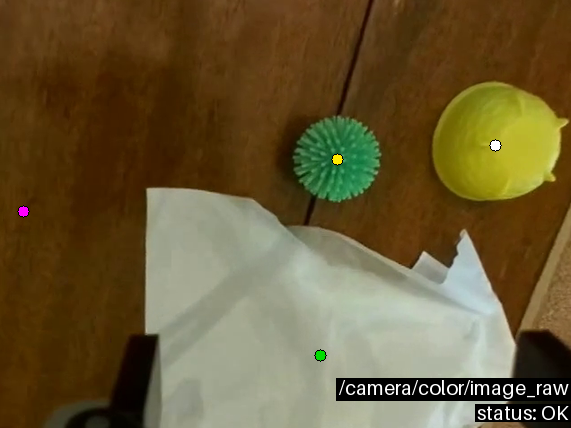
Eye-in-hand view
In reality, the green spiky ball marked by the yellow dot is 3.9 centimeters wide.
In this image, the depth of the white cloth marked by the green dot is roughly 34.2 centimeters.
